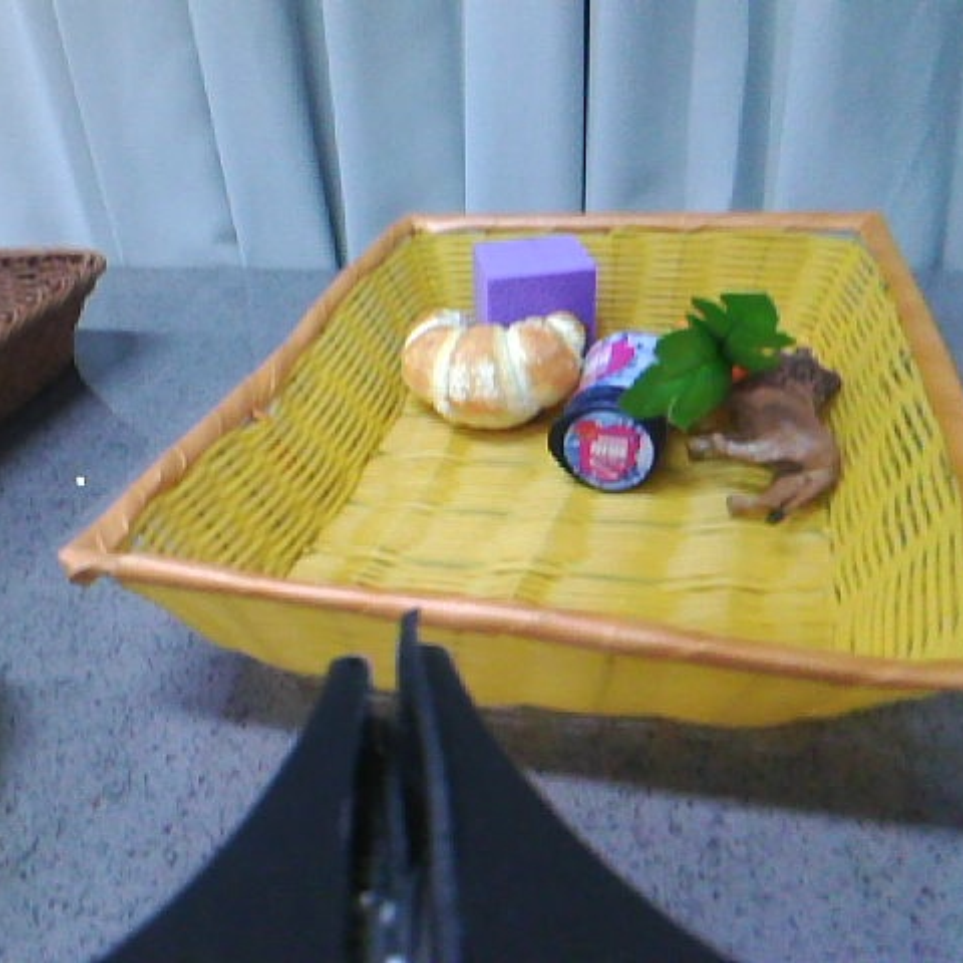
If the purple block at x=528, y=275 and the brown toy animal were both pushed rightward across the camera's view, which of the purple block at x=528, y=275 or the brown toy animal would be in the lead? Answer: the brown toy animal
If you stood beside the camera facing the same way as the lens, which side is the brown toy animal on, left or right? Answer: right
